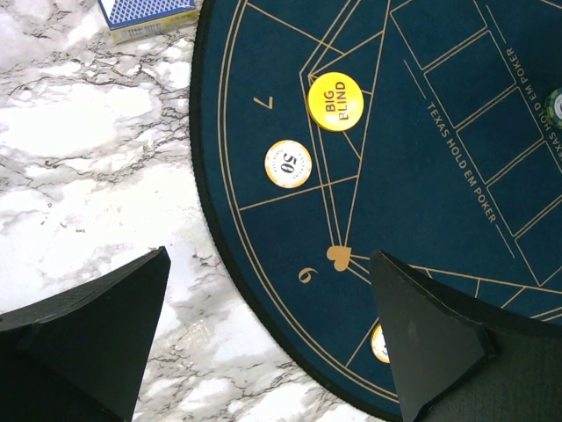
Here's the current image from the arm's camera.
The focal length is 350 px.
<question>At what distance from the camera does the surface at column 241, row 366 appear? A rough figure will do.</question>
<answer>29 cm</answer>
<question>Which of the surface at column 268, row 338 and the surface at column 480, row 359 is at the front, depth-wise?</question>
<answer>the surface at column 480, row 359</answer>
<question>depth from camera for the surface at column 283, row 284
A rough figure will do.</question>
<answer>29 cm</answer>
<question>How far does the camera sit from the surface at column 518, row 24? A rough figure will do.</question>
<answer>34 cm</answer>
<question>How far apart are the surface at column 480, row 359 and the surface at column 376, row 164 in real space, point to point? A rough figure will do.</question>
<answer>26 cm</answer>
